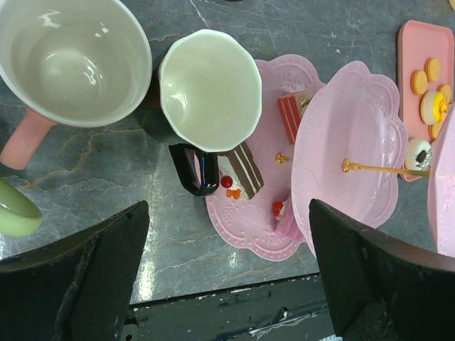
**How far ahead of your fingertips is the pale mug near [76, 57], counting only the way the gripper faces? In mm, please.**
146 millimeters

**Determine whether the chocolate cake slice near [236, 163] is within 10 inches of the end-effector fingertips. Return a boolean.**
true

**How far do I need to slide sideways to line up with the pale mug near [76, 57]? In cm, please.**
13 centimeters left

